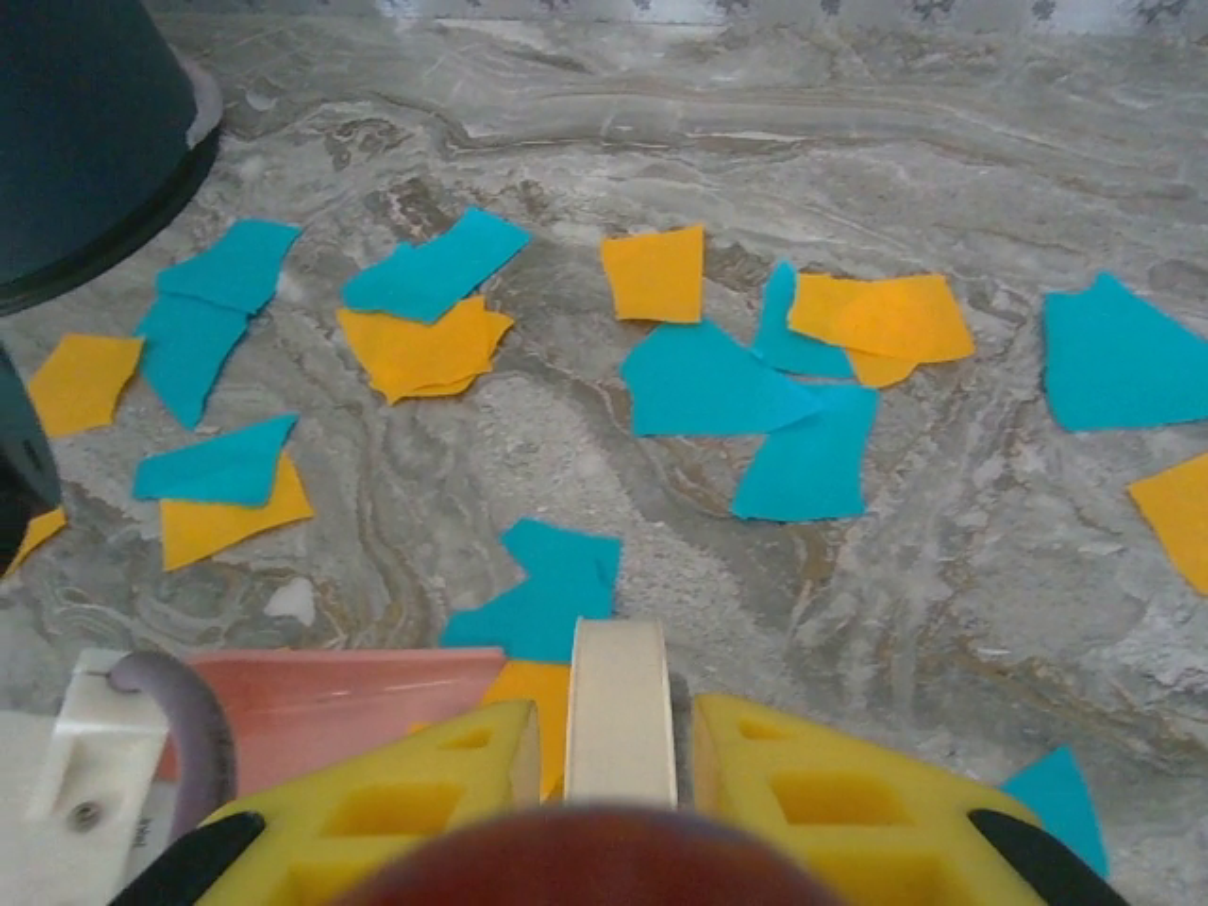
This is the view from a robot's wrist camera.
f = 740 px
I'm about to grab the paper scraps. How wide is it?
Close to 7.1 cm.

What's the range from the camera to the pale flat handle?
The camera is 10.0 cm from the pale flat handle.

